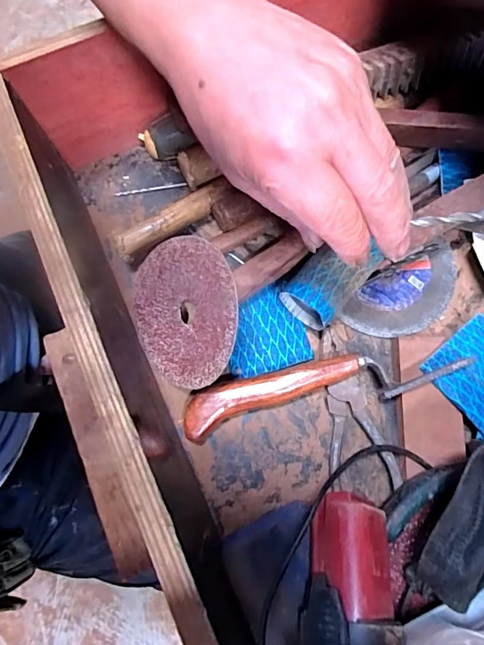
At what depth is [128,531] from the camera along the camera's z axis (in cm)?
21.5

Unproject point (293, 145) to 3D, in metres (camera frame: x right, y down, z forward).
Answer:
(0.022, -0.074, 0.177)

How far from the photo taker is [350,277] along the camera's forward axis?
0.281m

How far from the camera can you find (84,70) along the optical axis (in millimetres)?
261

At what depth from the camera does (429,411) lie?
0.287m

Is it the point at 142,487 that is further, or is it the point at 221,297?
the point at 221,297

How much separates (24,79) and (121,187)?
0.330 ft

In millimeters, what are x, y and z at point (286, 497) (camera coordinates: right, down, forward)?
(30, 115, 287)

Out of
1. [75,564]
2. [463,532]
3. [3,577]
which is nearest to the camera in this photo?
[463,532]

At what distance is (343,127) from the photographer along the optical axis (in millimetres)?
179

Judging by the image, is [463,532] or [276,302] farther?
[276,302]

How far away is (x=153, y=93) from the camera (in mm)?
299

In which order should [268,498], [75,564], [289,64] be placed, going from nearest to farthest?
[289,64] → [268,498] → [75,564]

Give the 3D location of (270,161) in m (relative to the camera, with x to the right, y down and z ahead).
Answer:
(0.012, -0.070, 0.184)

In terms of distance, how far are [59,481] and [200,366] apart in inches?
11.26

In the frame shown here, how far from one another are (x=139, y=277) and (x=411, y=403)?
203 millimetres

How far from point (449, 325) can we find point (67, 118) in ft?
0.999

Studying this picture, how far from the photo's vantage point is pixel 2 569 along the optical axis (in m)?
0.426

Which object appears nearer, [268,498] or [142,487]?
[142,487]

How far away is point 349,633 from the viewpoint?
0.656 ft

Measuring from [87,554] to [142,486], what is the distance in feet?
1.126

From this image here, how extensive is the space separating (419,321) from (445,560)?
0.495 feet

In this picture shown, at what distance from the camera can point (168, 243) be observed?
28.1cm
